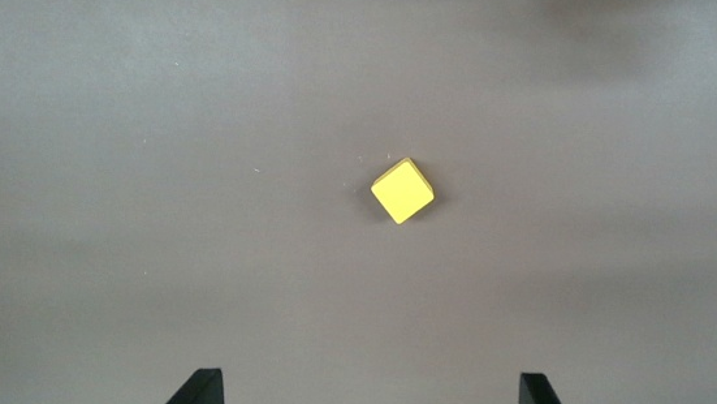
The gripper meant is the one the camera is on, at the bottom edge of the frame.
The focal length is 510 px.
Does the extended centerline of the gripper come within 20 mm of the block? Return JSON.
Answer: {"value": false}
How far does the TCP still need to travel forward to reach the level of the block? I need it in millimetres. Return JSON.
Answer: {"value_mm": 371}
